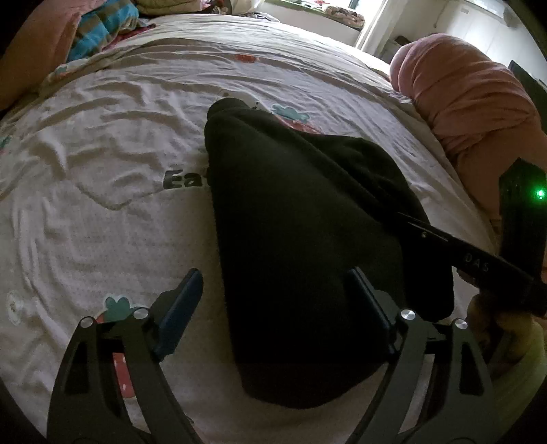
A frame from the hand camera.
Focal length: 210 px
Tell me the distance from the viewpoint to the printed bedsheet near (102, 204).
Answer:
5.7 in
Range to the point at (150, 94)?
Answer:
9.1 in
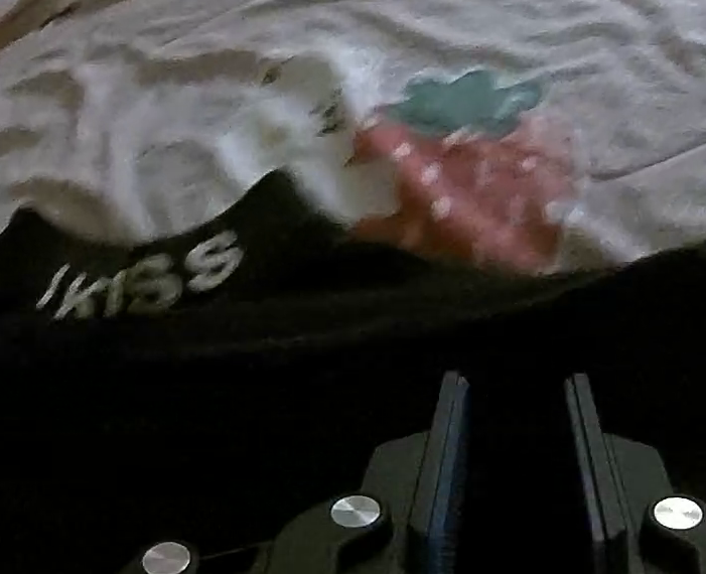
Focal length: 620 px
Tell me the distance from the viewpoint to the white lettering near (148, 273).
Answer:
8.1 in
Range to the point at (566, 79)?
Answer:
8.1 in
